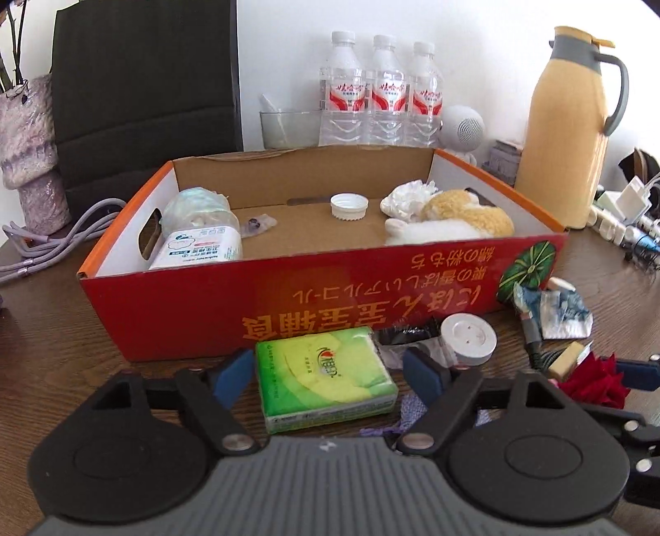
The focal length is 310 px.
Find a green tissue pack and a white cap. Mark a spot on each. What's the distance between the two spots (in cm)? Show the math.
Green tissue pack: pixel (325, 383), depth ≈ 14.4 cm
White cap: pixel (350, 205), depth ≈ 32.1 cm
Gap in the image plane ≈ 12.9 cm
Depth gap = 32.1 - 14.4 = 17.7 cm
Straight-line distance = √(gap in the image plane² + depth gap²) = √(12.9² + 17.7²) = 21.9 cm
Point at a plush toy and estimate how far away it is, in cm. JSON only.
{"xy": [458, 222], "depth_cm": 21.8}
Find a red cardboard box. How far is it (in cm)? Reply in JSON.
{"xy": [313, 288], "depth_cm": 15.8}
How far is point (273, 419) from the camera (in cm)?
13.1
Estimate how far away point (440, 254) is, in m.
0.16
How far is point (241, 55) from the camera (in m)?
0.34
